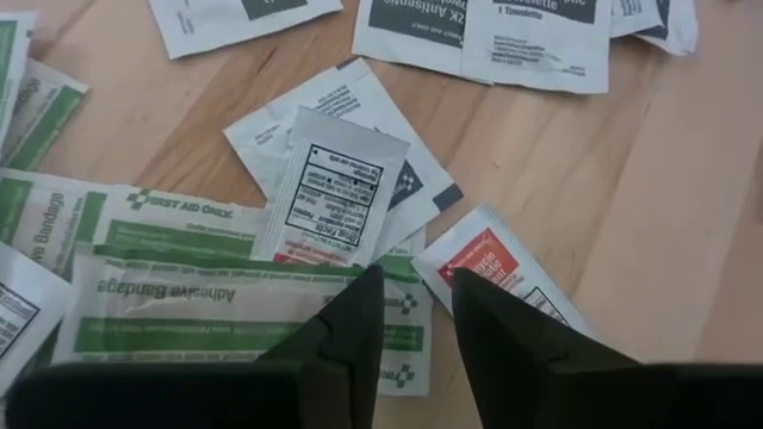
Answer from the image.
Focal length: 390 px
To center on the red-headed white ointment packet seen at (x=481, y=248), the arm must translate right.
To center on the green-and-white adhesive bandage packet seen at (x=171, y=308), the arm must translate left.
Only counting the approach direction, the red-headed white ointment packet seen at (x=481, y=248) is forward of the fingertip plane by 11 millimetres.
